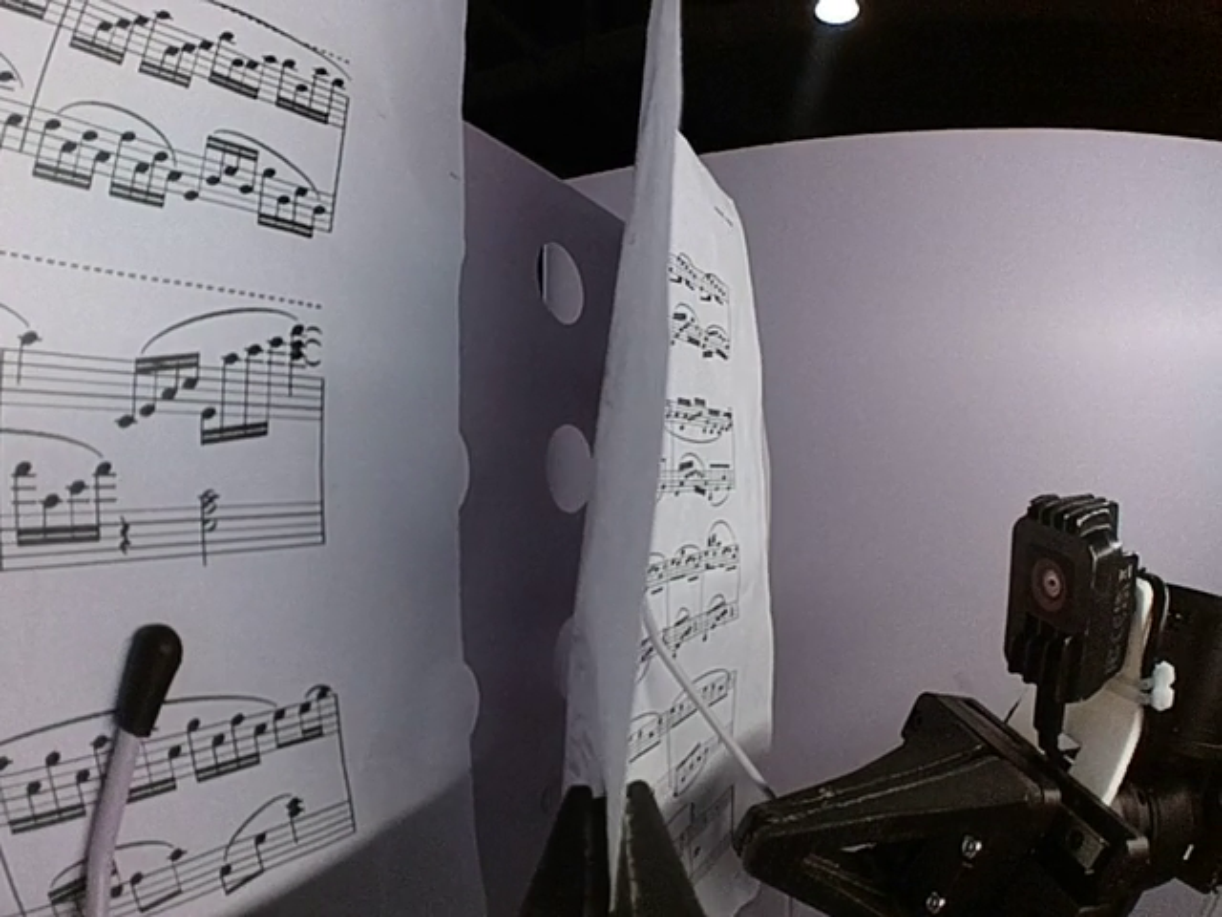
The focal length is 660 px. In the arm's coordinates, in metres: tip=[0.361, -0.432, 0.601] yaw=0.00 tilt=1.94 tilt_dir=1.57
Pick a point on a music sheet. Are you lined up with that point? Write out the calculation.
Music sheet: pixel (231, 176)
Where the gripper would land if lowered vertically: (610, 808)
Error right in the picture ≈ -0.050 m
Error up in the picture ≈ -0.015 m, after correcting for the viewing angle (in raw pixels, the point is above the landing spot)
Picture right, in the arm's axes = (cos(yaw), sin(yaw)) = (cos(0.00), sin(0.00)) = (1.000, 0.000)
Picture up, in the arm's axes = (-sin(yaw), cos(yaw)) = (0.000, 1.000)
Move = error right × picture right + error up × picture up = -0.050 × (1.000, 0.000) + (-0.015) × (0.000, 1.000) = (-0.050, -0.015) m
Target = tip + move = (0.361, -0.432) + (-0.050, -0.015) = (0.311, -0.447) m
Distance to move = √((-0.050)² + (-0.015)²) = 0.052 m
Lined up (within 0.02 m)? 0.052 ≥ 0.02, so no
